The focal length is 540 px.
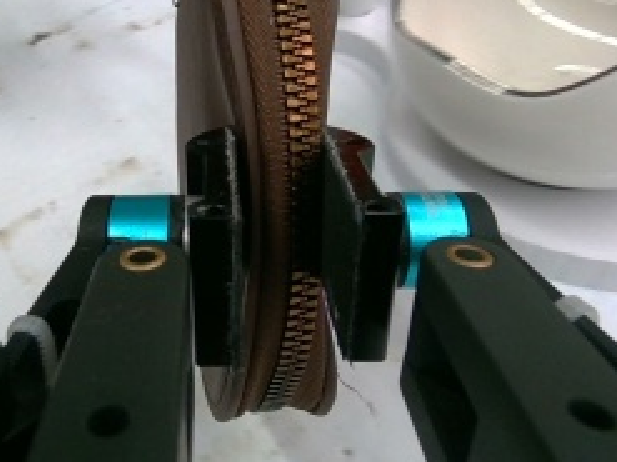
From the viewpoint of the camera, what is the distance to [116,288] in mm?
65

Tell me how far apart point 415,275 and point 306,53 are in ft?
0.160

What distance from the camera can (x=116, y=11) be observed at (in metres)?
0.380

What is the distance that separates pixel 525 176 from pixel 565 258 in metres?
0.031

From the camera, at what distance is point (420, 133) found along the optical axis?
245 millimetres

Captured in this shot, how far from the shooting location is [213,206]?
0.086m

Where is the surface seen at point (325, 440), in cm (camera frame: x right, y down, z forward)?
(0.5, 6.5, 17.3)

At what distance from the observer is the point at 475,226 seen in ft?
0.299

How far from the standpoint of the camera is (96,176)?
26.1 centimetres

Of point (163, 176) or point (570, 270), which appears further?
point (163, 176)

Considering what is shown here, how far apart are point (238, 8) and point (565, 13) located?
0.200m

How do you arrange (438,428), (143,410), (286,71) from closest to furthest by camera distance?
(143,410), (438,428), (286,71)

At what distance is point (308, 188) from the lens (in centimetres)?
10.8

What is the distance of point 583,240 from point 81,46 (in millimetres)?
319

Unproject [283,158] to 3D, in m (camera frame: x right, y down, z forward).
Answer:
(-0.005, -0.014, 0.106)

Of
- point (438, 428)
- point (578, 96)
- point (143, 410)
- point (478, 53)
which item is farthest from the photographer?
point (478, 53)

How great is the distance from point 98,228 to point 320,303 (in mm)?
50

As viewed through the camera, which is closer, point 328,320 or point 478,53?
point 328,320

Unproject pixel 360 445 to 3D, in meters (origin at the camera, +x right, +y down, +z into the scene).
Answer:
(0.015, 0.065, 0.172)

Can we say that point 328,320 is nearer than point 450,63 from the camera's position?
Yes

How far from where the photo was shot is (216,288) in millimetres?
87

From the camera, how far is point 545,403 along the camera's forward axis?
0.054m

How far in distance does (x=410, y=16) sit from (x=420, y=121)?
5.0 centimetres
